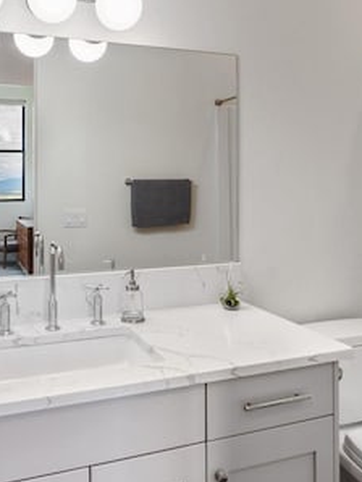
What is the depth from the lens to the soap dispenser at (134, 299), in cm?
170.7
